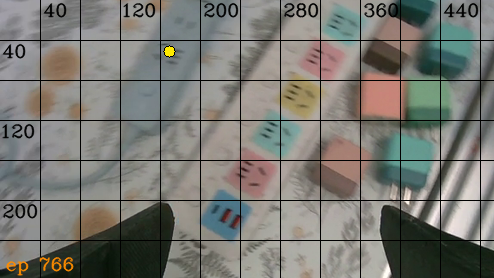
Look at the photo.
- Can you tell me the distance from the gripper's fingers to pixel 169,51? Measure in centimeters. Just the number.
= 23.2
